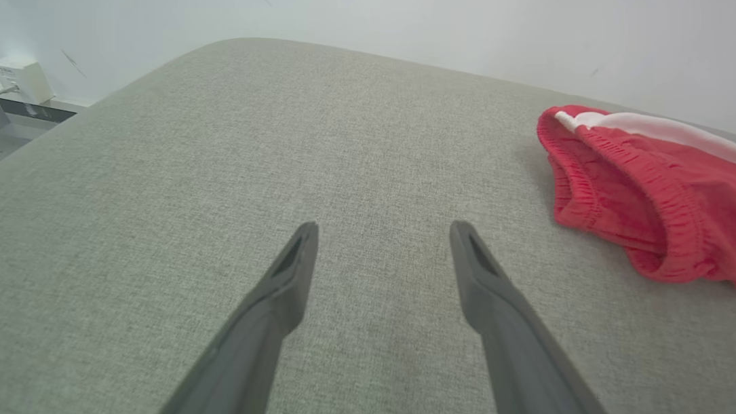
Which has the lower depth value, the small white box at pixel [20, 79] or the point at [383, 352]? The point at [383, 352].
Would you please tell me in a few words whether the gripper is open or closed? It is open.
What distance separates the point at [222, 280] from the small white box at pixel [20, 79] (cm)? 92.1 cm.
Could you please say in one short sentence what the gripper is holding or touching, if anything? The gripper is not holding anything.
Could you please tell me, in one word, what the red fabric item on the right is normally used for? Wearing
